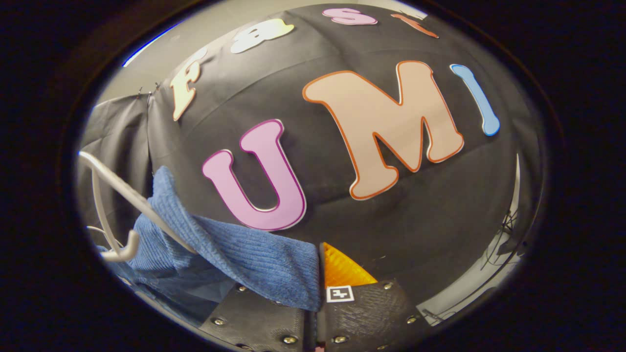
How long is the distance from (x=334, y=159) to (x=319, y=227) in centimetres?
18.9

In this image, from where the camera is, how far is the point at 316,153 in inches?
13.05

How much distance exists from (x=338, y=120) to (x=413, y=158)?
7.55 inches

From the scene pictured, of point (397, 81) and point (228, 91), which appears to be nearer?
point (397, 81)

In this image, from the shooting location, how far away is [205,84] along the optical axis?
32.7cm

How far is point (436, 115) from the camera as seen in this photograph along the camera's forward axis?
9.92 inches

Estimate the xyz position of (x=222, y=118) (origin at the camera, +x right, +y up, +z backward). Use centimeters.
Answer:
(-25.5, 19.2, -34.8)

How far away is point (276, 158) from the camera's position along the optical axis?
13.68 inches

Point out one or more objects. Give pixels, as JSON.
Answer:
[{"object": "white hanger", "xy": [138, 200]}]

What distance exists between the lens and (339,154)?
12.70 inches

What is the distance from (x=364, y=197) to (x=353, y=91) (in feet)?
0.863

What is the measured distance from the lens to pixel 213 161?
1.242 ft

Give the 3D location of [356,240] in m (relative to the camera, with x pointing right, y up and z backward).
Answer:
(0.106, -0.175, -0.361)

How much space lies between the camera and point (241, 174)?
37.4cm

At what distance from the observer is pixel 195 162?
39.2 centimetres

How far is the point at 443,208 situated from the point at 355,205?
257mm

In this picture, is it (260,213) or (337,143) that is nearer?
(337,143)

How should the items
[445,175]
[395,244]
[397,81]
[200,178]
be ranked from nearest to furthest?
1. [397,81]
2. [445,175]
3. [395,244]
4. [200,178]
